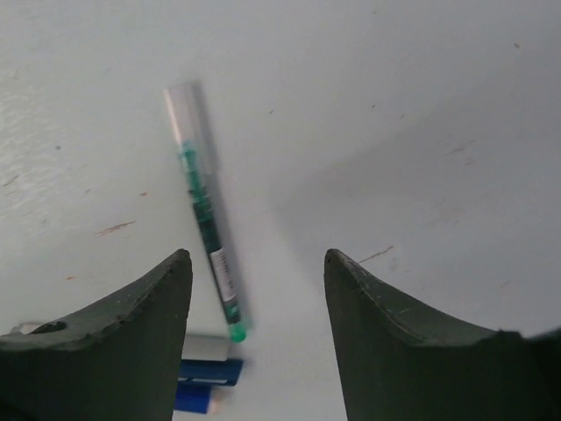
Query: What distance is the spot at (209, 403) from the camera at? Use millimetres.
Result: Roughly 235 millimetres from the viewpoint.
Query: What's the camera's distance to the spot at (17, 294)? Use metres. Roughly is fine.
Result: Maybe 0.20 metres.
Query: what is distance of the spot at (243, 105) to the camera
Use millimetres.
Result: It's roughly 181 millimetres from the lens.
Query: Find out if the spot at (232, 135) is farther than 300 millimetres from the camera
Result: No.
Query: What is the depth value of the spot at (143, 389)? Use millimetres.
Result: I'd say 87 millimetres.
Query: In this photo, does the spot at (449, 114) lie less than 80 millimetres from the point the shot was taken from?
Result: No.
